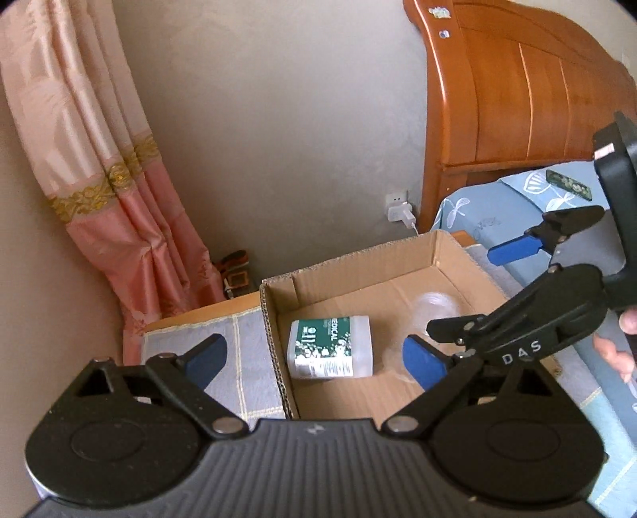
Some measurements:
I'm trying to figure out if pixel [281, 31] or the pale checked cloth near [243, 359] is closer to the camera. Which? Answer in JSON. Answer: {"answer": "pale checked cloth near [243, 359]"}
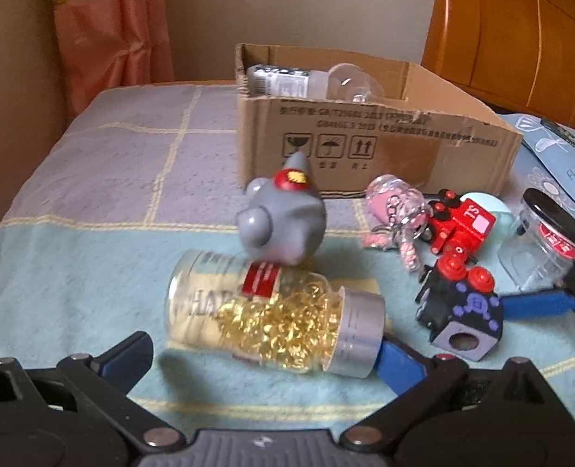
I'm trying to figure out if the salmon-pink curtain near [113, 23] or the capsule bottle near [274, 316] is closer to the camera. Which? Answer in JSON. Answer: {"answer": "capsule bottle"}
